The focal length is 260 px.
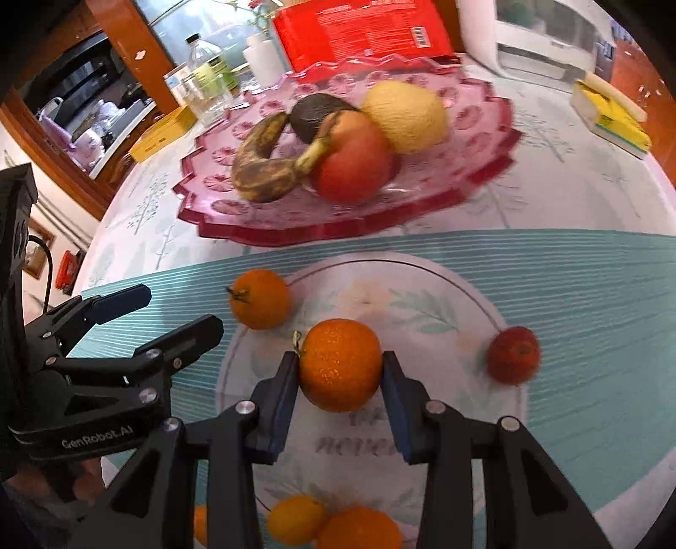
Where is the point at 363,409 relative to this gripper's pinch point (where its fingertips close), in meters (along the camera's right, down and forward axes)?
(0.013, 0.032, 0.008)

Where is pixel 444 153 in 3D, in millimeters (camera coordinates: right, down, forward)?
(83, -108, 170)

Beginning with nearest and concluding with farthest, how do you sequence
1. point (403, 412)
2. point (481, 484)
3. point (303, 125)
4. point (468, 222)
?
point (403, 412)
point (481, 484)
point (468, 222)
point (303, 125)

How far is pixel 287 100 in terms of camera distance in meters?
0.232

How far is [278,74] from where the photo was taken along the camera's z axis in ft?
1.171

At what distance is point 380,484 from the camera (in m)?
0.116

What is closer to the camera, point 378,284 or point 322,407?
point 322,407

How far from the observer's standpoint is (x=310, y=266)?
18.4 cm

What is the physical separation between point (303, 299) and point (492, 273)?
13.0 centimetres

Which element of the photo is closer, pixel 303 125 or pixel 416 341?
pixel 416 341

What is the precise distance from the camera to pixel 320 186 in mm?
156

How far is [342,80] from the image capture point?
0.735 feet

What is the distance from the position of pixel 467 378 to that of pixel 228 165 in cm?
25.2

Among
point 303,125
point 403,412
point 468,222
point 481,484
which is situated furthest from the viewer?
point 303,125

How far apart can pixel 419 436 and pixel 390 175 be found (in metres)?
0.159

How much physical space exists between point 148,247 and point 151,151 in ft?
1.211

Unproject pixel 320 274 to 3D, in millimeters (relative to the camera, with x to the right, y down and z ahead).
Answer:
(-13, -11, 180)

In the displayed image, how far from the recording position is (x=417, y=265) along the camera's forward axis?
165 mm

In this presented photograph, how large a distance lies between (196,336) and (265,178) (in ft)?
0.332

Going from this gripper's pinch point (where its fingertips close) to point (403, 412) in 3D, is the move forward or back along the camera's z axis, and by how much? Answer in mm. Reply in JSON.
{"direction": "back", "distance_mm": 54}

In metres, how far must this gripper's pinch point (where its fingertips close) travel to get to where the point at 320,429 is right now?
0.048

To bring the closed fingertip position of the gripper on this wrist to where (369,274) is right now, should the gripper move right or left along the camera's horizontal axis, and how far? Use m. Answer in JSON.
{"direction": "right", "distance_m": 0.019}

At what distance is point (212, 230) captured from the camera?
0.407ft

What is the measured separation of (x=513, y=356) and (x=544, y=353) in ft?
0.142

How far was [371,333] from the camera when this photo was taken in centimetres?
11.5

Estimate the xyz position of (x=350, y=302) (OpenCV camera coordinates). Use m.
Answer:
(0.008, 0.008, 0.166)

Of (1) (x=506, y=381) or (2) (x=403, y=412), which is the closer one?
(2) (x=403, y=412)
